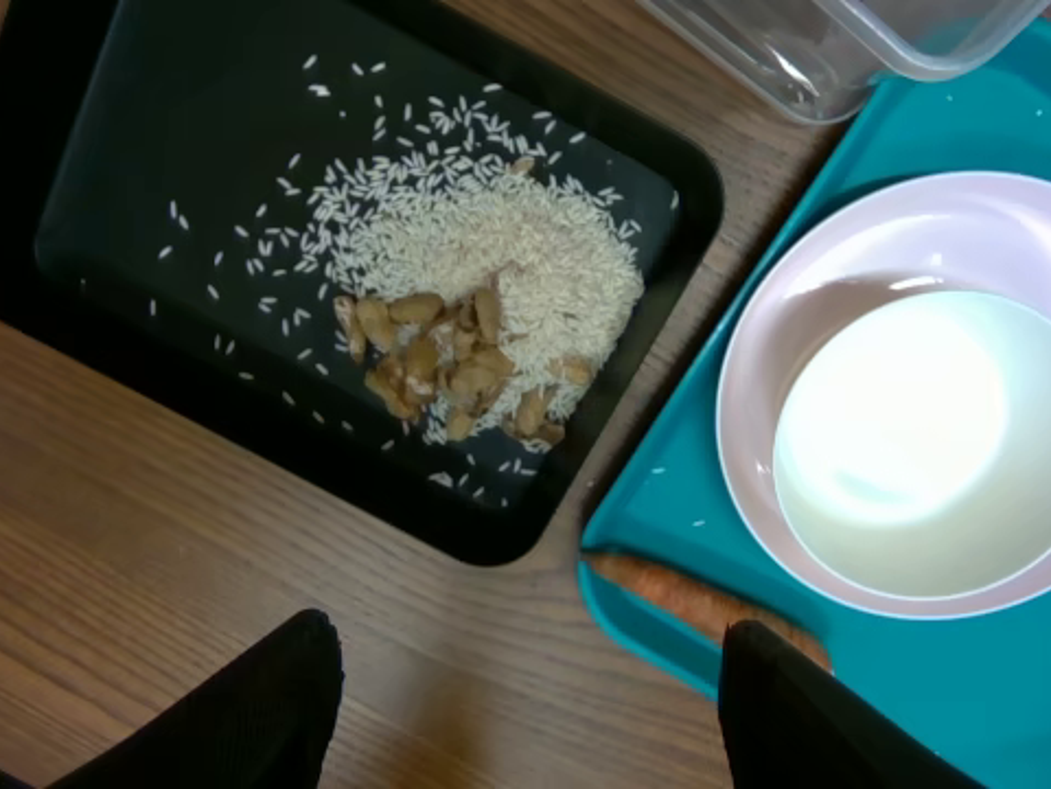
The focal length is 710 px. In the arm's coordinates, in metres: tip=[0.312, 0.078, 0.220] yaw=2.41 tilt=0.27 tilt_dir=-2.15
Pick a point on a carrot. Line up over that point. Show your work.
Carrot: pixel (673, 592)
Going straight down, the gripper lands at: (551, 380)
Error right in the image: about 0.055 m
Error up in the image: about -0.092 m
Image right, in the arm's axes = (cos(yaw), sin(yaw)) = (cos(2.41), sin(2.41)) = (-0.744, 0.668)
Image up, in the arm's axes = (-sin(yaw), cos(yaw)) = (-0.668, -0.744)
Move = error right * image right + error up * image up = 0.055 * (-0.744, 0.668) + (-0.092) * (-0.668, -0.744) = (0.021, 0.105) m
Goal = tip + move = (0.312, 0.078) + (0.021, 0.105) = (0.333, 0.183) m
Distance to move = sqrt(0.021^2 + 0.105^2) = 0.107 m
Lined up before moving (within 0.02 m)? 0.107 >= 0.02, so no
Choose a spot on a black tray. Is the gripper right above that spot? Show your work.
Black tray: pixel (95, 200)
Going straight down, the gripper lands at: (551, 380)
Error right in the image: about -0.204 m
Error up in the image: about 0.076 m
Image right, in the arm's axes = (cos(yaw), sin(yaw)) = (cos(2.41), sin(2.41)) = (-0.744, 0.668)
Image up, in the arm's axes = (-sin(yaw), cos(yaw)) = (-0.668, -0.744)
Move = error right * image right + error up * image up = -0.204 * (-0.744, 0.668) + 0.076 * (-0.668, -0.744) = (0.101, -0.193) m
Goal = tip + move = (0.312, 0.078) + (0.101, -0.193) = (0.413, -0.115) m
Distance to move = sqrt(0.101^2 + (-0.193)^2) = 0.218 m
Lined up (within 0.02 m)? 0.218 >= 0.02, so no
